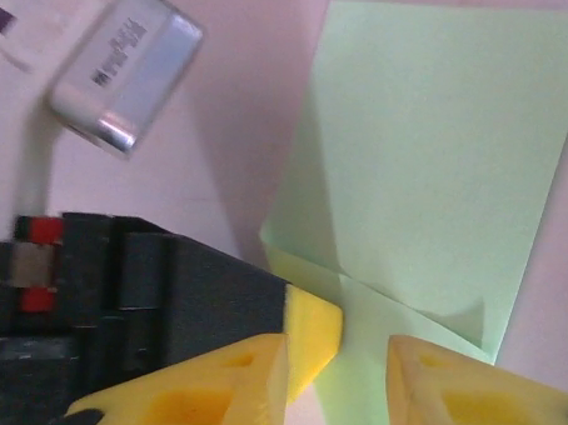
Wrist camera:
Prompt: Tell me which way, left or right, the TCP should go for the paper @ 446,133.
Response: Right

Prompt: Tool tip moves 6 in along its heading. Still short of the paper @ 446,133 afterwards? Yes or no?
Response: No

